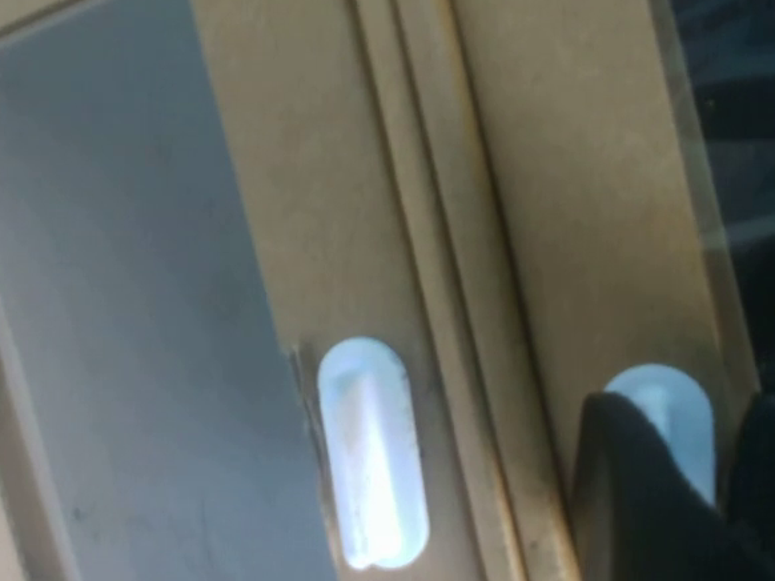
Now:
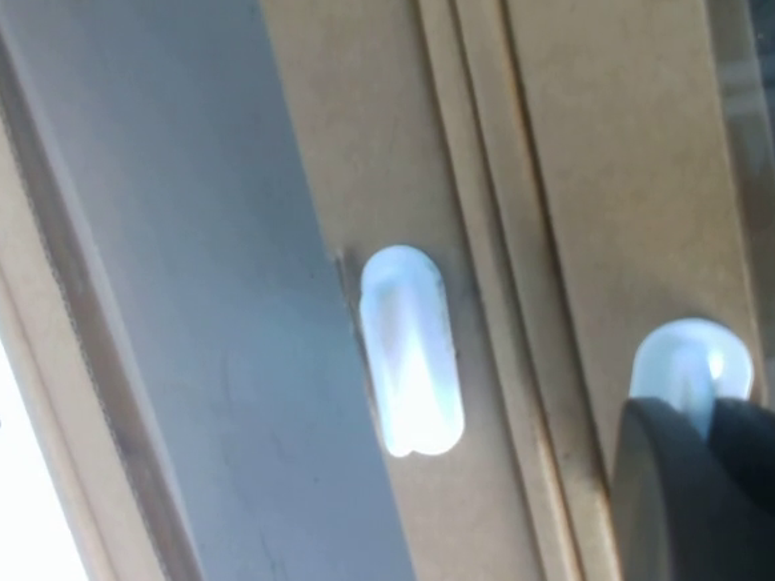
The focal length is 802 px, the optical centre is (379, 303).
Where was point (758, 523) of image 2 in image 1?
on the gripper
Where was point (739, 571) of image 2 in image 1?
on the gripper
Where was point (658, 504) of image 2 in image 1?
on the gripper
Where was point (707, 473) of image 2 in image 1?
on the gripper
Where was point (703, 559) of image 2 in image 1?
on the gripper
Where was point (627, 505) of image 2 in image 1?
on the gripper
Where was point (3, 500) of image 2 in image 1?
out of view
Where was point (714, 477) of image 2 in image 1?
on the gripper
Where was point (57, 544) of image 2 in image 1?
out of view
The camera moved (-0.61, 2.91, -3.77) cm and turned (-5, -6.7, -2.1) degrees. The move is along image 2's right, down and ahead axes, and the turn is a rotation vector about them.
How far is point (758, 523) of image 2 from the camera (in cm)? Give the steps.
In image 1: it moves with the camera, so can't triangulate
Estimated depth ≈ 7.9 cm
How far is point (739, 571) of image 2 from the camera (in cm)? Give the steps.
In image 1: it moves with the camera, so can't triangulate
Estimated depth ≈ 7.1 cm
